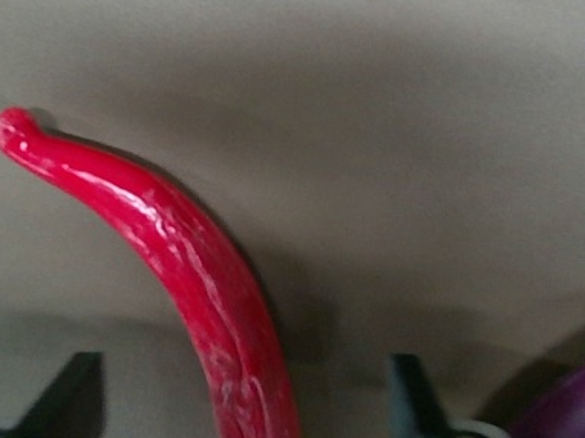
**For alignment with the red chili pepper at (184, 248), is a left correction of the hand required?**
Yes

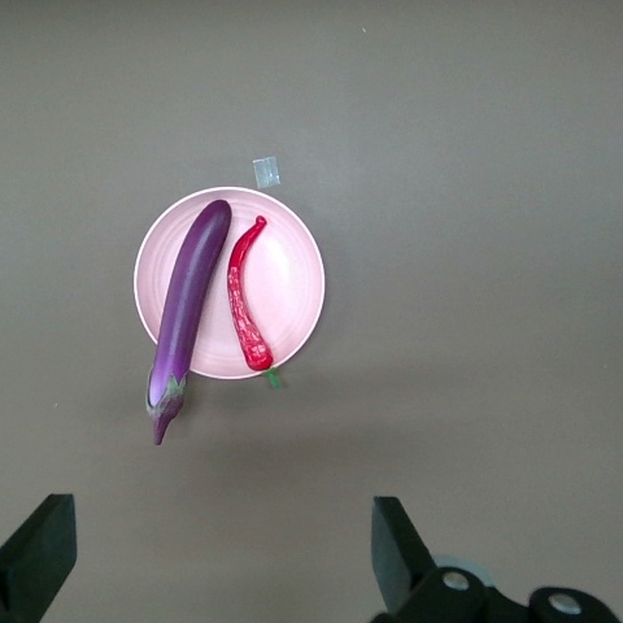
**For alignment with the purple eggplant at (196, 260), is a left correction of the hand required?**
Yes

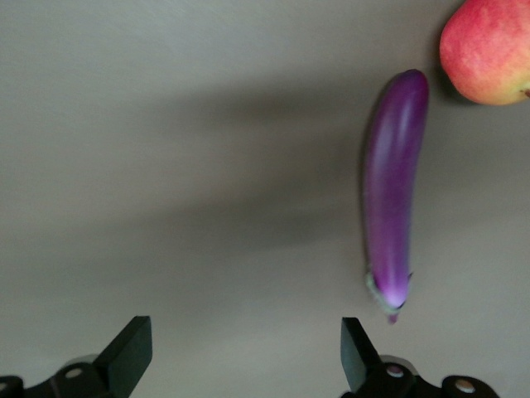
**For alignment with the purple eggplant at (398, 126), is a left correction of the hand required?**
No

